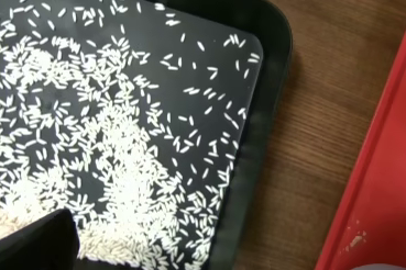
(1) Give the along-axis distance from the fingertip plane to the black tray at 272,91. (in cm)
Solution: 12.1 centimetres
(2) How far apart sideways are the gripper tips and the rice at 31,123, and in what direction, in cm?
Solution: Left: 13.5 centimetres
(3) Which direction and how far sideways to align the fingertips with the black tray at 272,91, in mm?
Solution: Right: 12 millimetres
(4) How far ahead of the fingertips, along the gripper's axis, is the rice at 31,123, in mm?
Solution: 118 millimetres
